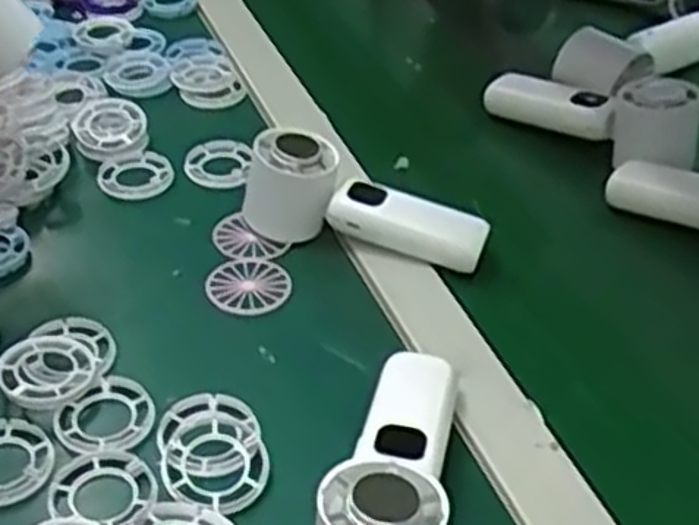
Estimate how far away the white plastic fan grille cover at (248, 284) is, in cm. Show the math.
Edges: (204, 287), (292, 287)
Actual size ~ 5.4 cm
Apparent size = 292 - 204 = 88 px
Focal length ~ 990 px
Depth = focal length * actual size / apparent size = 990 * 5.4 / 88 = 60.8 cm
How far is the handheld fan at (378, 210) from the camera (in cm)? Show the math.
Edges: (245, 185), (490, 226)
Actual size ~ 15.6 cm
Apparent size = sqrt((490 - 245)**2 + (226 - 185)**2) = 248 px
Depth = focal length * actual size / apparent size = 990 * 15.6 / 248 = 62.3 cm
